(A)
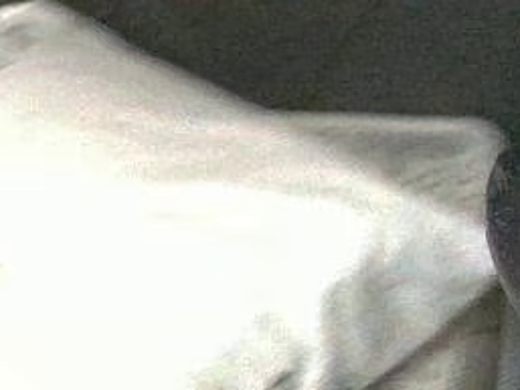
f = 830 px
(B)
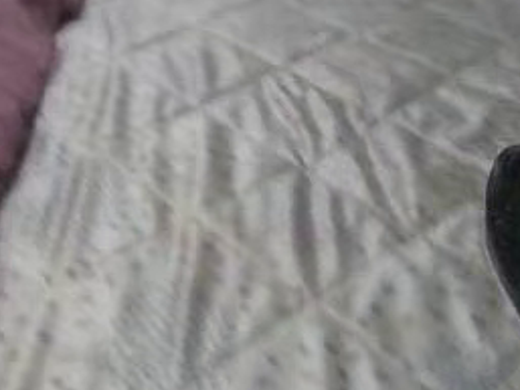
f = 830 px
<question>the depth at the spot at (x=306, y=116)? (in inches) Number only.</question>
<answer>23.6</answer>
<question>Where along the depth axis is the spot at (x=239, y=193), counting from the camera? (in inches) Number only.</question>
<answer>20.6</answer>
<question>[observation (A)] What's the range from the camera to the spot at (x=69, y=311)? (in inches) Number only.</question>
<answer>19.2</answer>
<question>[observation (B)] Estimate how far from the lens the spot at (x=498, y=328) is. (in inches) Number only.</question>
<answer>17.8</answer>
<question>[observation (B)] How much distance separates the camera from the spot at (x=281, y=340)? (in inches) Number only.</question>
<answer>17.0</answer>
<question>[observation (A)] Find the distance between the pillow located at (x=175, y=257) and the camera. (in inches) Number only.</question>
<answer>19.8</answer>
